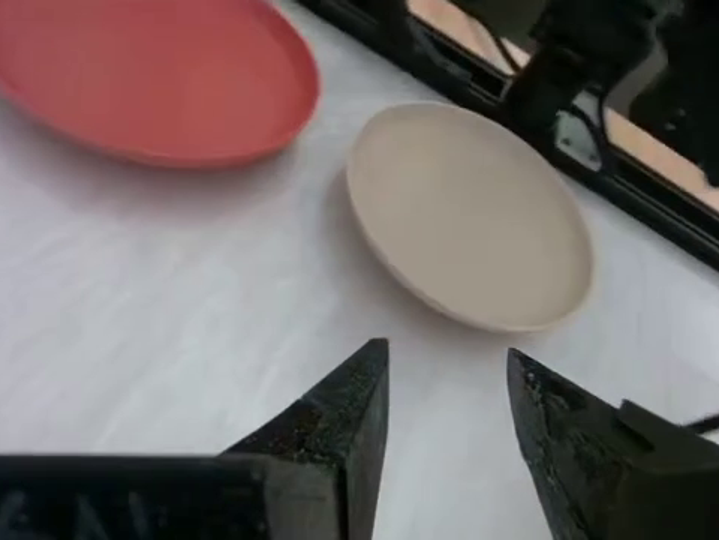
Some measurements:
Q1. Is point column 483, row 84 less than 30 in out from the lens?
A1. yes

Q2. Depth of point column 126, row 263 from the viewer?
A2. 10.0 in

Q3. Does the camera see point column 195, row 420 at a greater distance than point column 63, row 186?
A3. no

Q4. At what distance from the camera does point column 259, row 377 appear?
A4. 9.6 in

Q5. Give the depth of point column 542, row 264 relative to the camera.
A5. 14.0 in

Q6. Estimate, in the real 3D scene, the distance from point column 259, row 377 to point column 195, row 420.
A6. 1.4 in

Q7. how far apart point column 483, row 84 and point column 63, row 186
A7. 13.5 in

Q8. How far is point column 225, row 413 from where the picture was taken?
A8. 9.1 in

